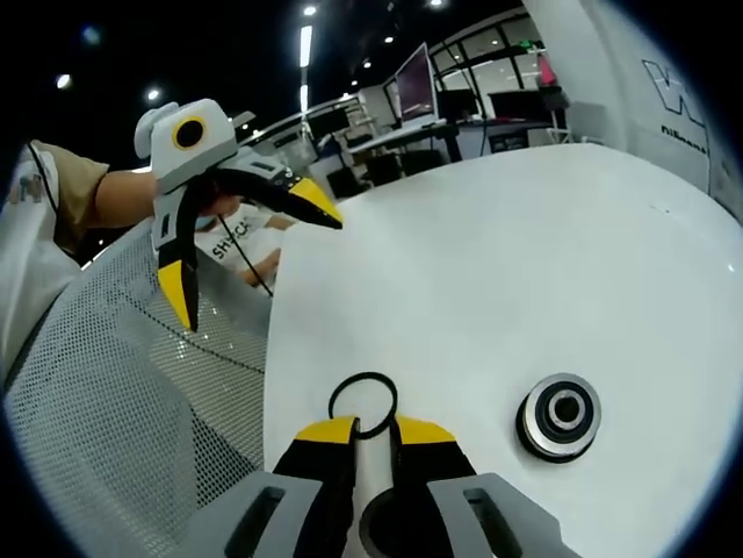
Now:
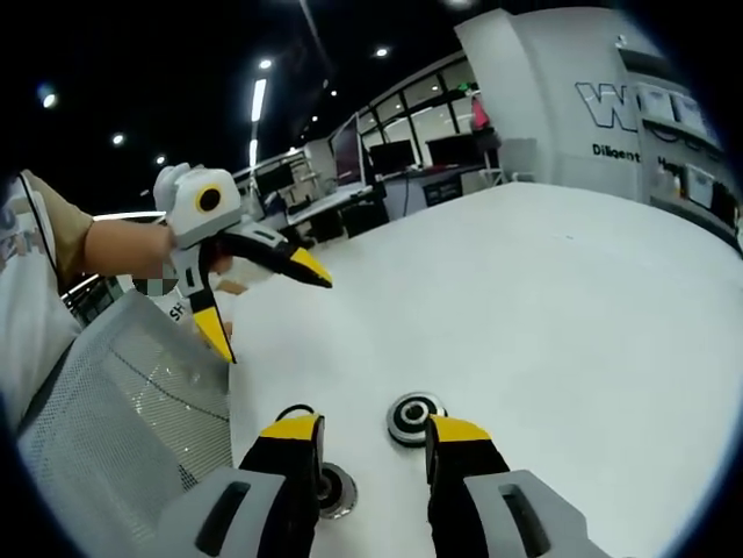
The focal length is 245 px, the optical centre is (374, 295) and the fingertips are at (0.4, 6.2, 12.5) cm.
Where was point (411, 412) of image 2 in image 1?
[562, 406]
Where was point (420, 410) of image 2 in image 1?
[576, 405]
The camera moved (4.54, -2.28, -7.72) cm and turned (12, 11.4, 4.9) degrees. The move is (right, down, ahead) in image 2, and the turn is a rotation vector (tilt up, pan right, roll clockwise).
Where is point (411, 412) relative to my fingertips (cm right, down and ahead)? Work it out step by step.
Match in image 1: (562, 406)
Lens distortion: too large to triangulate
Depth by eye ≈ 15.8 cm
Right of the camera ≈ 2.6 cm
Down from the camera ≈ 8.2 cm
From the fingertips = (right, down, depth) - fingertips = (2.6, 8.2, 15.8) - (0.4, 6.2, 12.5) = (2.2, 2.0, 3.3) cm
Between the fingers? no
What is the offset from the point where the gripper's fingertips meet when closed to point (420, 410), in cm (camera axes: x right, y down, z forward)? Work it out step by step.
Match in image 1: (576, 405)
Lens distortion: too large to triangulate
Depth by eye ≈ 15.6 cm
Right of the camera ≈ 3.2 cm
Down from the camera ≈ 8.1 cm
From the fingertips = (right, down, depth) - fingertips = (3.2, 8.1, 15.6) - (0.4, 6.2, 12.5) = (2.8, 1.9, 3.1) cm
Between the fingers? no
